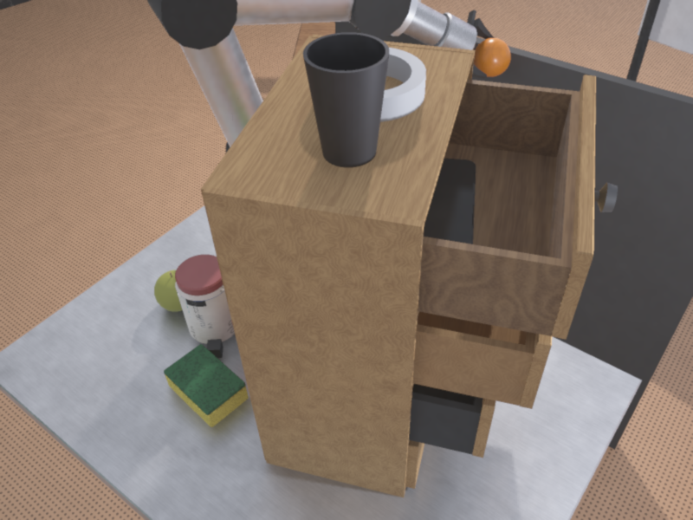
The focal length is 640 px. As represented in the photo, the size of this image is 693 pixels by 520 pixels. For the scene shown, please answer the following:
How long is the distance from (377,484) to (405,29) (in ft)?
2.200

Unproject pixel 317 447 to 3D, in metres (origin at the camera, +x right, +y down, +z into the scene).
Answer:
(-0.035, 0.224, 0.768)

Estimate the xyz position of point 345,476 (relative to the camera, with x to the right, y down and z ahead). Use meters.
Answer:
(-0.002, 0.269, 0.800)

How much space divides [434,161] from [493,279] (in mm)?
112

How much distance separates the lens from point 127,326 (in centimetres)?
100.9

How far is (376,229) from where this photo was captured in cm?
50.0

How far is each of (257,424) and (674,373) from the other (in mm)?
1373

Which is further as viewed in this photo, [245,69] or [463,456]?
[245,69]

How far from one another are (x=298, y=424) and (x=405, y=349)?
0.215 meters

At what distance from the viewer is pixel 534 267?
19.62 inches

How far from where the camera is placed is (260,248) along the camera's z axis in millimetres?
552

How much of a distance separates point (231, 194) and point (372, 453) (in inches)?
14.76

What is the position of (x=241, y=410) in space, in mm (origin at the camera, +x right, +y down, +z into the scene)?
(-146, 209, 893)

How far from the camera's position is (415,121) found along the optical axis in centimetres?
59.0

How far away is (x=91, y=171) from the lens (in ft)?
8.090

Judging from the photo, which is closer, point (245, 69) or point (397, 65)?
point (397, 65)

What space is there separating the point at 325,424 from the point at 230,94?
0.469 m

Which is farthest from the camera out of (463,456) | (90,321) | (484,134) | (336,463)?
(90,321)

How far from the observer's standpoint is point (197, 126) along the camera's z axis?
266.7 centimetres

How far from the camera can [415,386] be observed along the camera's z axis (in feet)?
2.527

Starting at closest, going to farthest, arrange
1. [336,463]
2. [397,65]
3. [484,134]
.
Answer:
[397,65]
[484,134]
[336,463]

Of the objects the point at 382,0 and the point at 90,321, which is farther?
the point at 90,321

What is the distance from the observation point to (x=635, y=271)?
4.035 feet
